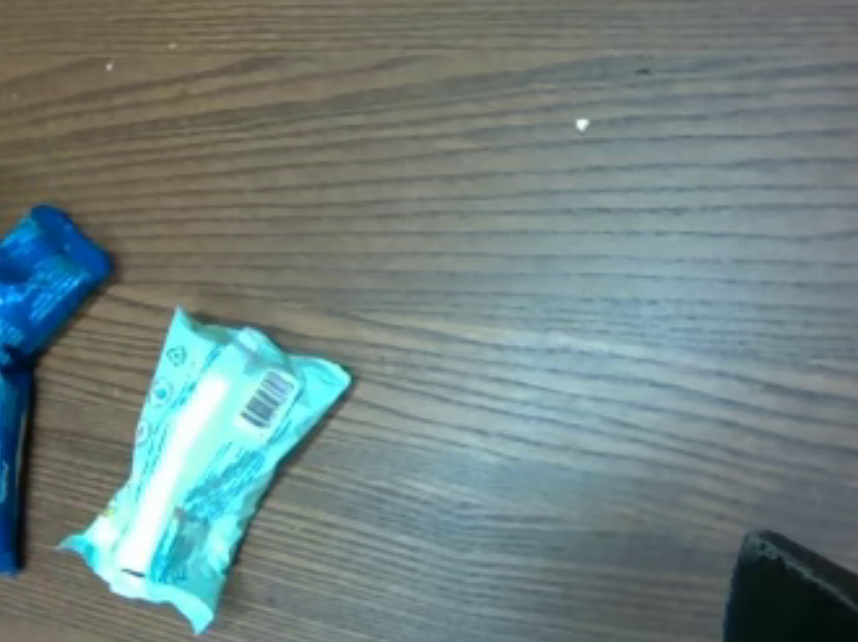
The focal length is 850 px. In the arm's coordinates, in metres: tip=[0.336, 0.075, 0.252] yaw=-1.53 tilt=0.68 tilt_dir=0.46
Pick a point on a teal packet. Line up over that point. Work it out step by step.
Teal packet: at (245, 396)
Spot straight below the gripper: (519, 469)
Offset right in the image ≈ -0.107 m
Offset up in the image ≈ 0.028 m
Image right, in the arm's axes = (cos(yaw), sin(yaw)) = (cos(-1.53), sin(-1.53)) = (0.041, -0.999)
Image up, in the arm's axes = (-sin(yaw), cos(yaw)) = (0.999, 0.041)
Move = offset right * image right + offset up * image up = -0.107 * (0.041, -0.999) + 0.028 * (0.999, 0.041) = (0.024, 0.108) m
Target = tip + move = (0.336, 0.075) + (0.024, 0.108) = (0.360, 0.183) m
Length of the move = sqrt(0.024^2 + 0.108^2) = 0.111 m
Lined up before the move (within 0.02 m)? 0.111 >= 0.02, so no
